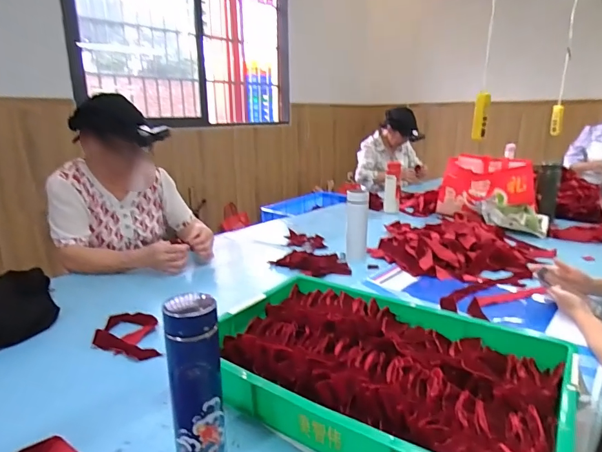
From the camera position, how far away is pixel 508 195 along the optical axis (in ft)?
5.546

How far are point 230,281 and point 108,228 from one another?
0.421 meters

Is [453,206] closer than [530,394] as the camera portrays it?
No

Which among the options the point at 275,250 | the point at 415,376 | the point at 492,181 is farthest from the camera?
the point at 492,181

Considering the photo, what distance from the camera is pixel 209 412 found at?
498 mm

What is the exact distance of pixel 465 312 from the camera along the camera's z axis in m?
0.950

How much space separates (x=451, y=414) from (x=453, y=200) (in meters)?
1.377

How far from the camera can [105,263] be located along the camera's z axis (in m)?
1.108

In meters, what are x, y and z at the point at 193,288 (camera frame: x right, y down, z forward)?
(-0.322, 0.189, 1.231)

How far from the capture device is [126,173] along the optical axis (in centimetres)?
130.3

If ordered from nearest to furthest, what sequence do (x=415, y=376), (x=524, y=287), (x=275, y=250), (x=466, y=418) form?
(x=466, y=418) → (x=415, y=376) → (x=524, y=287) → (x=275, y=250)

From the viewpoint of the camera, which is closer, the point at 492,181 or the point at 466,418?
the point at 466,418

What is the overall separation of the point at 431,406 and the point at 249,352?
0.982ft

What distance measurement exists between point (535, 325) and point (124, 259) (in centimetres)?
104.6

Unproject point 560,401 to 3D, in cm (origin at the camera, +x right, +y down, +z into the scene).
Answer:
(34.8, 23.6, 55.0)

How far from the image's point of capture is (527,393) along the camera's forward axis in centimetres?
58.3

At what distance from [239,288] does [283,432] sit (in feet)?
2.530

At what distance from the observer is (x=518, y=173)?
1665mm

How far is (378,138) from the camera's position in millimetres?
2785

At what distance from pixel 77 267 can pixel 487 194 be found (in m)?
1.473

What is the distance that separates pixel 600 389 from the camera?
2.243ft

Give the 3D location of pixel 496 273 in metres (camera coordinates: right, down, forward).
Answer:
(0.561, 0.136, 1.179)

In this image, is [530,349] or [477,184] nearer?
[530,349]
